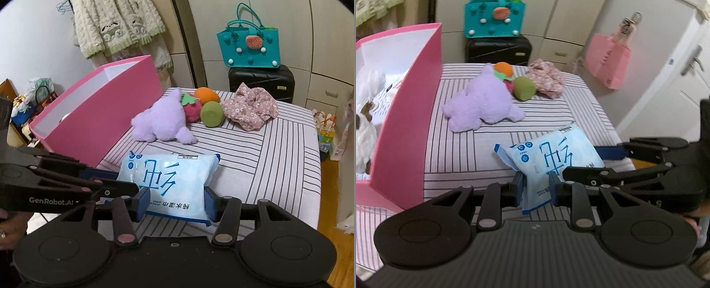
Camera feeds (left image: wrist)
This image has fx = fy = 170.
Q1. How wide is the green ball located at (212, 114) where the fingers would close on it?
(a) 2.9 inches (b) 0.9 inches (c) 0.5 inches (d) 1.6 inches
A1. d

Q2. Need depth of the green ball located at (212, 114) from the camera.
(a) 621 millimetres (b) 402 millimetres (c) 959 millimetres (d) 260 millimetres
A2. d

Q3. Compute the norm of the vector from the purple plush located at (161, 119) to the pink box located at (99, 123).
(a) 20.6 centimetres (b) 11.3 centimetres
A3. b

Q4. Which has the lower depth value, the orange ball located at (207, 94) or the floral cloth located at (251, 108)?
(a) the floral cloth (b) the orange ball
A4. a

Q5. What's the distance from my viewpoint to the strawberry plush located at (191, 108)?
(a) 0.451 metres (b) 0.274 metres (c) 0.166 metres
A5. b

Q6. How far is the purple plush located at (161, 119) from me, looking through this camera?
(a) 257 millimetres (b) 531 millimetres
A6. a

